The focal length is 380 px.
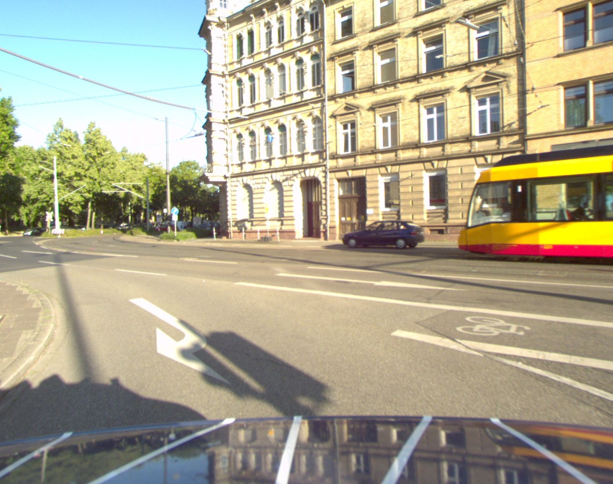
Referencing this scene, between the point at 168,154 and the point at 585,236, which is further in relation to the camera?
the point at 168,154

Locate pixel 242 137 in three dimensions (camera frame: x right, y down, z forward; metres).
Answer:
(-4.92, -8.01, 28.92)

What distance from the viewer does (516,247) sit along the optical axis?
38.3ft

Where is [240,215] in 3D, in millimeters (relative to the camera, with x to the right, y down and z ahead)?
(-5110, -2081, 29295)

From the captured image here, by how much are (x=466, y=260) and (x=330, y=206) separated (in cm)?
1222

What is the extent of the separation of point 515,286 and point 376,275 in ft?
10.6

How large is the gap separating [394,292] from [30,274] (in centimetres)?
1248

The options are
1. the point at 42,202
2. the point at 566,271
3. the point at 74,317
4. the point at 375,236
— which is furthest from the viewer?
the point at 42,202

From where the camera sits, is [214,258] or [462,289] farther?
[214,258]

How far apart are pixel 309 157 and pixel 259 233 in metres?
6.17

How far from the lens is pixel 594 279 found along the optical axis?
30.2ft

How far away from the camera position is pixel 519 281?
918 cm

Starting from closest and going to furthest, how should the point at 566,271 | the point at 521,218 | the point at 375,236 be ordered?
the point at 566,271
the point at 521,218
the point at 375,236

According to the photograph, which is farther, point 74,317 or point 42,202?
point 42,202

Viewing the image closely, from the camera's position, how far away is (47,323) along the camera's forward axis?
6.35m

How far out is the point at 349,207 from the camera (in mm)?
24069

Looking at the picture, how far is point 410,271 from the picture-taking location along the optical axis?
36.2 feet

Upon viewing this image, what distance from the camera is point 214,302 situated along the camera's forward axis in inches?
312

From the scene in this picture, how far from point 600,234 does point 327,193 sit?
626 inches

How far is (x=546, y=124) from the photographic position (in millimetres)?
17491

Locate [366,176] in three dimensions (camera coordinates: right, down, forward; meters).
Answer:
(3.59, -3.95, 22.89)

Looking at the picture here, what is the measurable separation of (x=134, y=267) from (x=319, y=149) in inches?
592

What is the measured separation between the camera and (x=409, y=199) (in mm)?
21472
